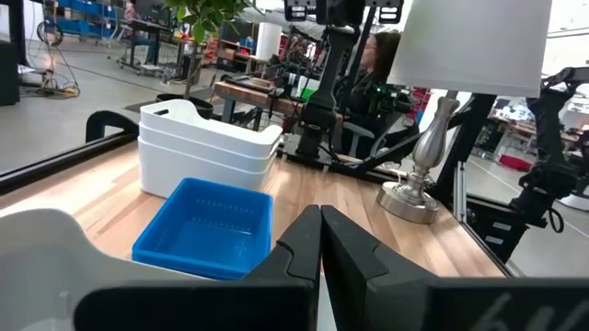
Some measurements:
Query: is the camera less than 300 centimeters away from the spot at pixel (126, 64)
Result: no
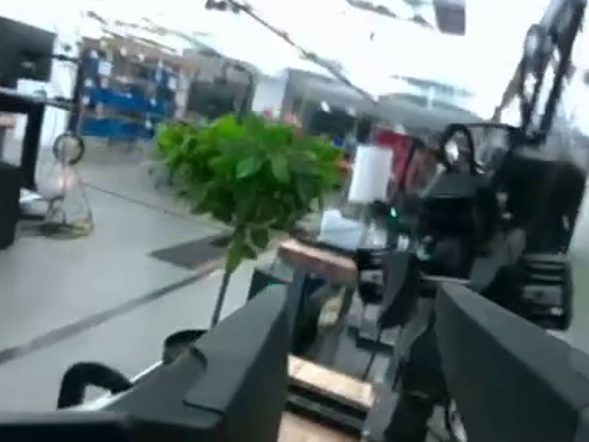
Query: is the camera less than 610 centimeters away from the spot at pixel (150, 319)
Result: yes
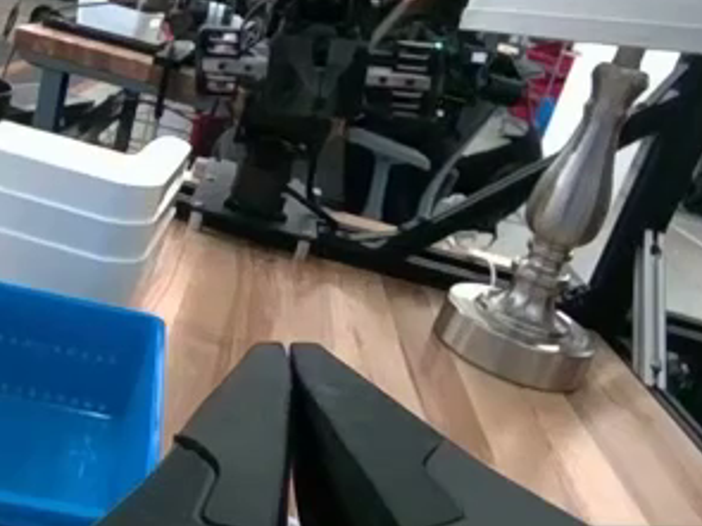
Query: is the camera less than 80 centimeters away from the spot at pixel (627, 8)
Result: yes
